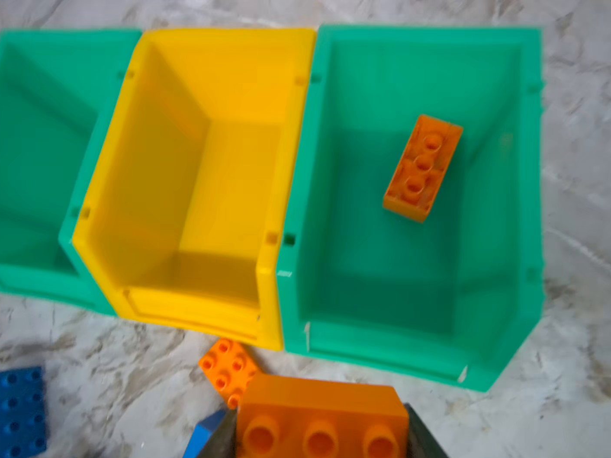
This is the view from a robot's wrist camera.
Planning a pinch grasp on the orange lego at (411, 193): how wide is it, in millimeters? About 31 mm, judging by the image.
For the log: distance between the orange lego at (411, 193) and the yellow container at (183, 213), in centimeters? 18.2 cm or so.
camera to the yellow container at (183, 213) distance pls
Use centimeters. Depth: 24.3 cm.
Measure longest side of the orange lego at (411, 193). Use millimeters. About 69 mm.
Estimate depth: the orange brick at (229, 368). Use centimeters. Close to 21.1 cm.
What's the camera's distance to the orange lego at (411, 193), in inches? Its depth is about 7.7 in.
